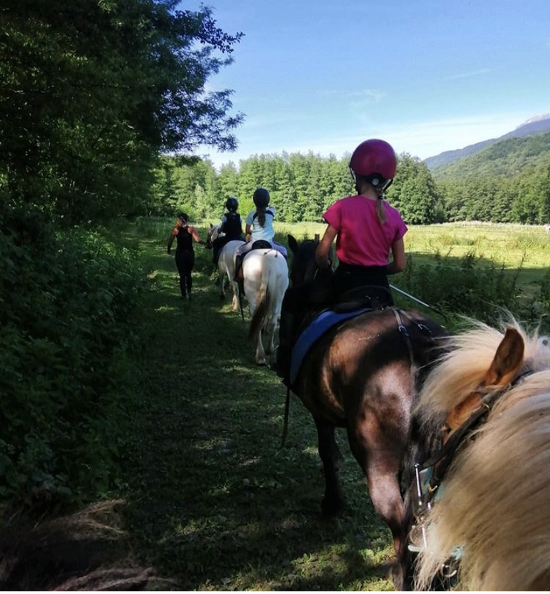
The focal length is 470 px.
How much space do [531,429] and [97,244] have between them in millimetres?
11636

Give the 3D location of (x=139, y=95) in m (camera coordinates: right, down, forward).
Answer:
(-2.13, -3.18, 7.43)

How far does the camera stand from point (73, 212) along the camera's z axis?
760cm

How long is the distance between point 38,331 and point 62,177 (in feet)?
10.7

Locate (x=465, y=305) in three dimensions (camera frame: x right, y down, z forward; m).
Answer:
(4.28, 0.19, 10.58)

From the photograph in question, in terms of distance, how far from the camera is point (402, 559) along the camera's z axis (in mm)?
2068

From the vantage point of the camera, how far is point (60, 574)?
1.26m

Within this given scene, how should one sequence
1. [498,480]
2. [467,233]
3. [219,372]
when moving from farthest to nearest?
[467,233] → [219,372] → [498,480]

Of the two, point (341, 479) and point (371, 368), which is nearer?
point (371, 368)

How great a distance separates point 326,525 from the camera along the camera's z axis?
3625 millimetres

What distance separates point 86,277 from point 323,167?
239 feet

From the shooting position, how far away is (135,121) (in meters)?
10.9

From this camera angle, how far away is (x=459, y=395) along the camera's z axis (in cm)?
155

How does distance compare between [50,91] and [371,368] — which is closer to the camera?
[371,368]

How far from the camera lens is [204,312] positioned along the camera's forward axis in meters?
10.9

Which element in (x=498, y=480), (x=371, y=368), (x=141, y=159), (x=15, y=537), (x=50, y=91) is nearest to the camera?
(x=498, y=480)

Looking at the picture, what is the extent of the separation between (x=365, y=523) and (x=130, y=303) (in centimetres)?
661

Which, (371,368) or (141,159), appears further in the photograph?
(141,159)

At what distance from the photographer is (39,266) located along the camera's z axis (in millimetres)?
5801

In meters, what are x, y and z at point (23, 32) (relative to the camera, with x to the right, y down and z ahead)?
(-2.97, -3.13, 5.56)

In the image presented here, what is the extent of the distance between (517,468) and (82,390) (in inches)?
187

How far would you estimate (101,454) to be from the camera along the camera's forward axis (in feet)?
13.3

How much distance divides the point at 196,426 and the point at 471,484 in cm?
455
